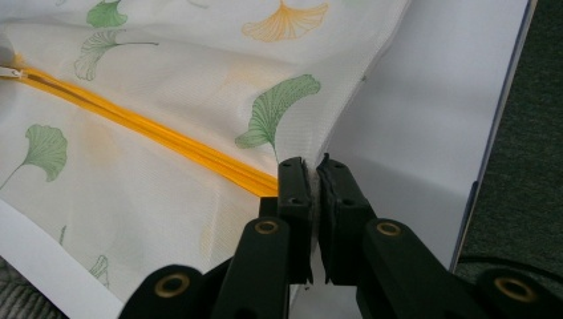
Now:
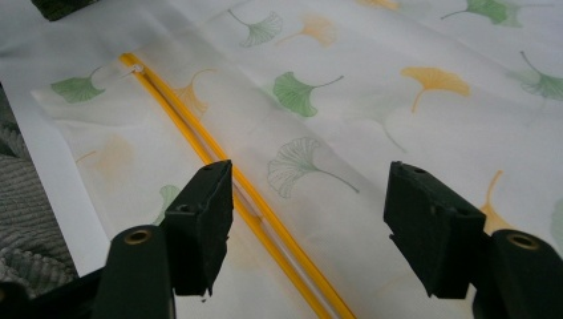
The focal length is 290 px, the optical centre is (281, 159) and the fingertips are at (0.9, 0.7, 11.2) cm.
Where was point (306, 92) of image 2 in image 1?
[113, 7]
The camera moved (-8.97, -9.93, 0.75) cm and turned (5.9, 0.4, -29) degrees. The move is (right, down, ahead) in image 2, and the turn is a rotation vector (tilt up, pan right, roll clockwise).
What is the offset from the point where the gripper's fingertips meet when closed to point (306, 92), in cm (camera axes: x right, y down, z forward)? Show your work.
In image 1: (113, 7)
Lens distortion: small
Without the rotation = (113, 7) rotated by (-5.9, -0.4, 29) degrees = (203, -16)
Shift in y = -16 - 92 = -108 px
Pixels from centre = -16 - 159 = -175 px
Depth = (focal length * move down - pixels from centre * move ahead) / shift = (290 * (-9.93) - (-175) * 0.75) / (-108) = (-2879.7 - (-131.25)) / (-108) = -2748.45 / (-108) = 25.4 cm
Right of the camera = (x - centre x) * depth / focal length = (306 - 281) * 25.4 / 290 = 2.2 cm
Down from the camera = (y - centre y) * depth / focal length = (92 - 159) * 25.4 / 290 = -5.9 cm
From the fingertips = (right, down, depth) - fingertips = (2.2, -5.9, 25.4) - (0.9, 0.7, 11.2) = (1.3, -6.6, 14.2) cm
Would the fingertips close on that exact spot? no
